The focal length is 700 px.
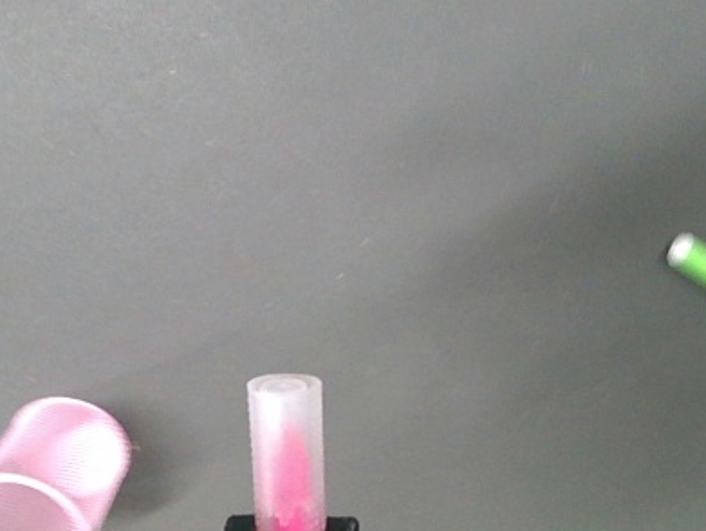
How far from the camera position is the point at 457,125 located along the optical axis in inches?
16.52

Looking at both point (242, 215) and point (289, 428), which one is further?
point (242, 215)

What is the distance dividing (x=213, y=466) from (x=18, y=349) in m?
0.16

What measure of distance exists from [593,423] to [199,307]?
11.11 inches

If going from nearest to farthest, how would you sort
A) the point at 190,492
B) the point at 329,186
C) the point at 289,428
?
the point at 289,428 < the point at 329,186 < the point at 190,492

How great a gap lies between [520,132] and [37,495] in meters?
0.40

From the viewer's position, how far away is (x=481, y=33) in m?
0.40

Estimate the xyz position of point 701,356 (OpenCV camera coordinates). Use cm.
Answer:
(23.4, 6.2, 46.9)

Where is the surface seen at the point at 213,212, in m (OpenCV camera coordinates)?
(-0.086, -0.032, 0.432)

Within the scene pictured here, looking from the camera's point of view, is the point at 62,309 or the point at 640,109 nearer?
the point at 640,109

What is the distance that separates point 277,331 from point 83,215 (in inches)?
5.53

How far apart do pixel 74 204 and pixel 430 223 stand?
8.63 inches

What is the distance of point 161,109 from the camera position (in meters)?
0.41

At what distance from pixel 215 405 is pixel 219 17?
247 millimetres

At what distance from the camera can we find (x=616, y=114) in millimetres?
419

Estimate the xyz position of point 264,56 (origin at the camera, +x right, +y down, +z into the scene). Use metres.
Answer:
(-0.050, -0.117, 0.405)

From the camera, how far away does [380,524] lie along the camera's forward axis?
50.9 cm

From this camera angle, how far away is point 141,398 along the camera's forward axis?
0.47 m

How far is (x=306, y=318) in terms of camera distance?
456 mm

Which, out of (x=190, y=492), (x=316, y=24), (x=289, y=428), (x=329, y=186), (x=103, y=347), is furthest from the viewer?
(x=190, y=492)

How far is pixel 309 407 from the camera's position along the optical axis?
0.14 meters

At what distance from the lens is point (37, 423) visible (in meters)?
0.45

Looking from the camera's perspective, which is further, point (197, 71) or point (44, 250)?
point (44, 250)
